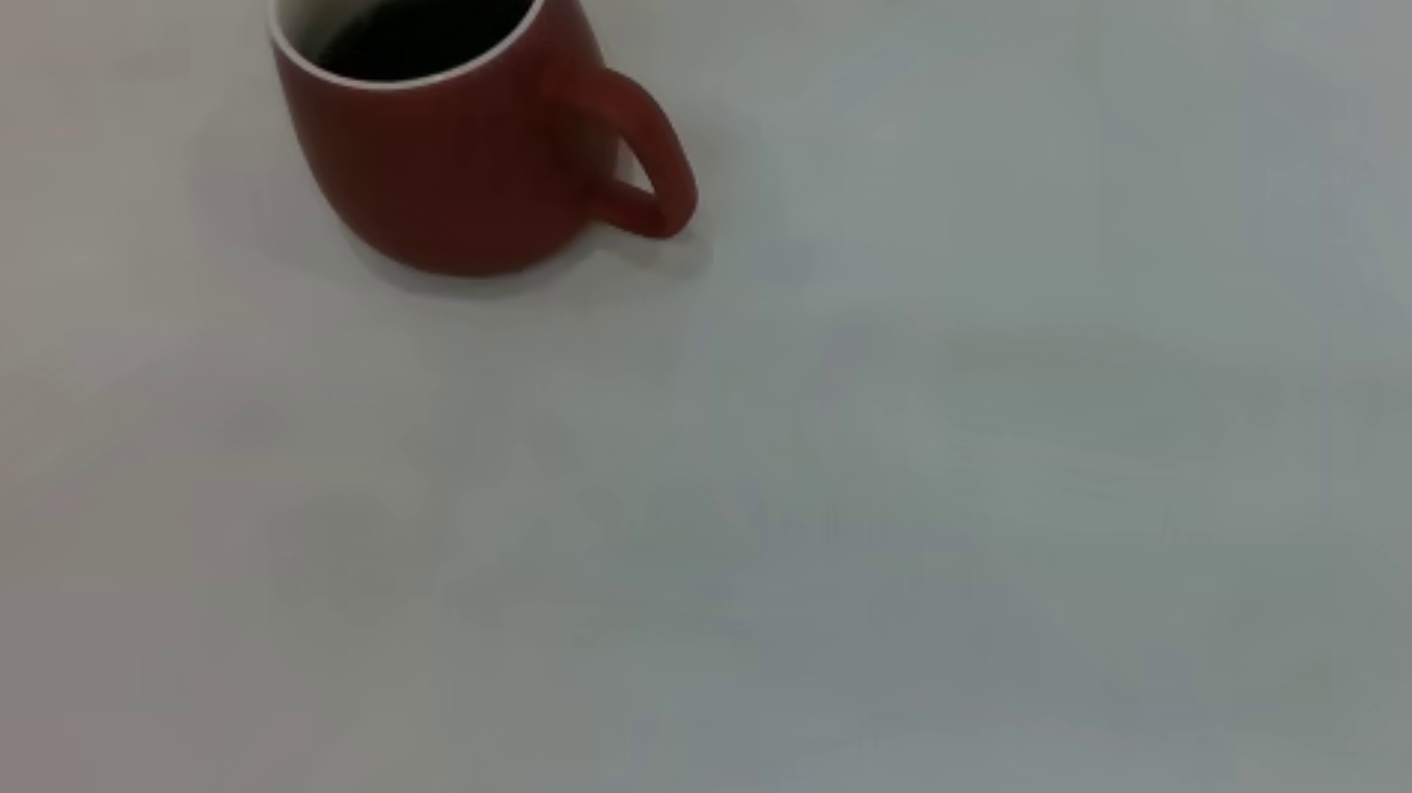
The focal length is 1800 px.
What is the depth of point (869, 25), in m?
0.631
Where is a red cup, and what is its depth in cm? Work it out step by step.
Location: (447, 149)
Opposite edges: (324, 196), (588, 18)
Apparent size = sqrt((588 - 324)^2 + (196 - 18)^2) = 318 px
Actual size: about 9.7 cm
Distance from the camera = focal length * actual size / apparent size = 1800 * 9.7 / 318 = 54.9 cm
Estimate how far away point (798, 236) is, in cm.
58.5
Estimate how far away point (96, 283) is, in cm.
57.2
